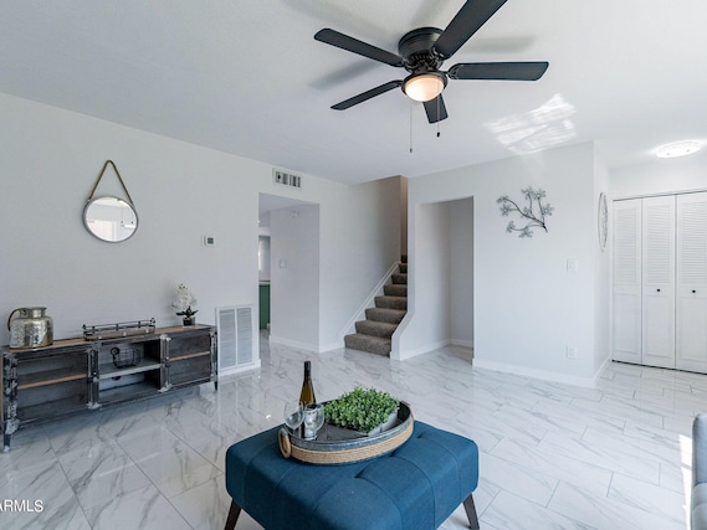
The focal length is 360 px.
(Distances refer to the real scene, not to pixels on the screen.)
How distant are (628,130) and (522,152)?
0.93 metres

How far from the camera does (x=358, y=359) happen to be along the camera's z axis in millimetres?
4883

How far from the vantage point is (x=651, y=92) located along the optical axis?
2625 mm

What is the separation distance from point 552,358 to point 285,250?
393 centimetres

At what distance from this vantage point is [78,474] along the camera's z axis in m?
2.09

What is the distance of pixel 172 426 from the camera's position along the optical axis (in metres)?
2.75

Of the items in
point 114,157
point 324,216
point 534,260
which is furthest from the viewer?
point 324,216

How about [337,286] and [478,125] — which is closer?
[478,125]

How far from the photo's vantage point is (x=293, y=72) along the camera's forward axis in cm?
237

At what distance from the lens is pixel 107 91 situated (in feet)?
8.65

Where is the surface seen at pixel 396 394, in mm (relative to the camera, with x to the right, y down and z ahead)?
(426, 1267, 3510)

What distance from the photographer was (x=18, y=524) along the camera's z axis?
1.69 metres

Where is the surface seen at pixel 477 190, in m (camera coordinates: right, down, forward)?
(1.54, -0.92, 4.43)

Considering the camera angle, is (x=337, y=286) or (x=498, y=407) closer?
(x=498, y=407)

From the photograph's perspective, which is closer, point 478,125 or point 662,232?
point 478,125

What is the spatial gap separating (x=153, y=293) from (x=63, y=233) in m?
0.87

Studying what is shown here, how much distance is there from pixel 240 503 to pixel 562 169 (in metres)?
4.10

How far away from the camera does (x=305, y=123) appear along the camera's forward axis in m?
3.19

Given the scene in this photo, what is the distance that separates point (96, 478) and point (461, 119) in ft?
11.9

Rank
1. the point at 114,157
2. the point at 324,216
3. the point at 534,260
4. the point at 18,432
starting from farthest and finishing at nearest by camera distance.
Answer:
the point at 324,216 → the point at 534,260 → the point at 114,157 → the point at 18,432

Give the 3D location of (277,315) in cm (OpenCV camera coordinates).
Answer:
(-124, 83, 585)

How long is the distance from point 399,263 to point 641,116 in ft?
13.6

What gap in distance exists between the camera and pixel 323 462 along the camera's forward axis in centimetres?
141
